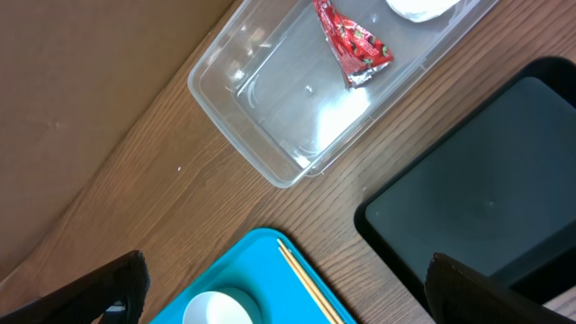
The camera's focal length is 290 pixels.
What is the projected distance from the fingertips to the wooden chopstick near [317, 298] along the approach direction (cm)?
Estimated 21.5 centimeters.
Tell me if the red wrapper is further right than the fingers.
Yes
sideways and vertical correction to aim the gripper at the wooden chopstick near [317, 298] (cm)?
4.2 centimeters to the right and 26.8 centimeters down, then it's aligned.
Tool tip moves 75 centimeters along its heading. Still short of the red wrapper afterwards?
No
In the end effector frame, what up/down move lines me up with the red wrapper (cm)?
Nudge it 4.1 centimeters up.
